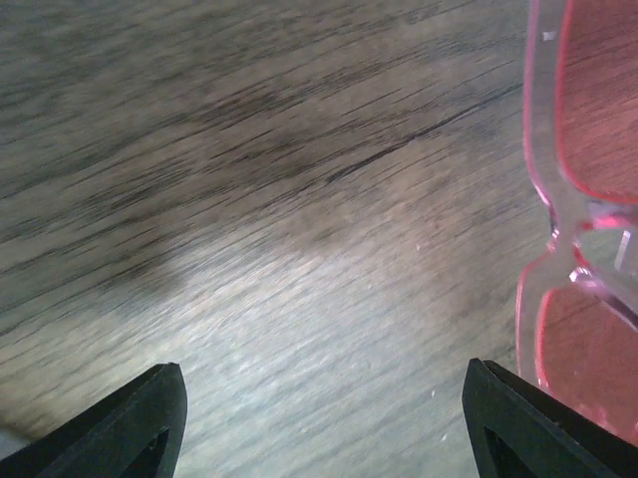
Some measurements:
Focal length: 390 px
The surface at (592, 67) appears at a camera distance of 5.3 inches.
In the real scene, the surface at (316, 428) and the surface at (15, 197) are separated by 4.8 inches, point to point.
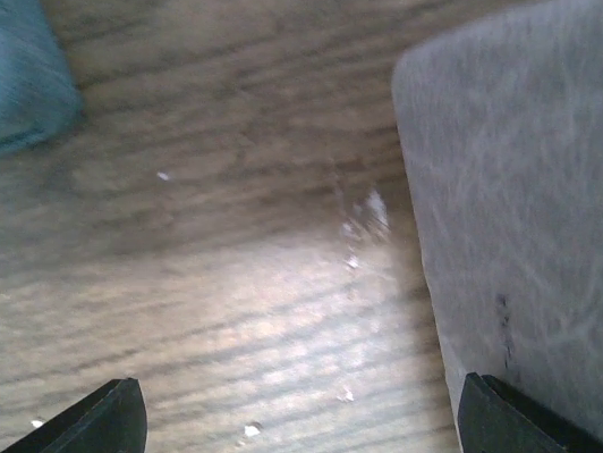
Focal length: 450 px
The surface at (430, 438) appears at a camera distance of 6.0 inches.
In the real scene, the surface at (74, 31) and the surface at (430, 438) are separated by 6.5 inches, point to point.
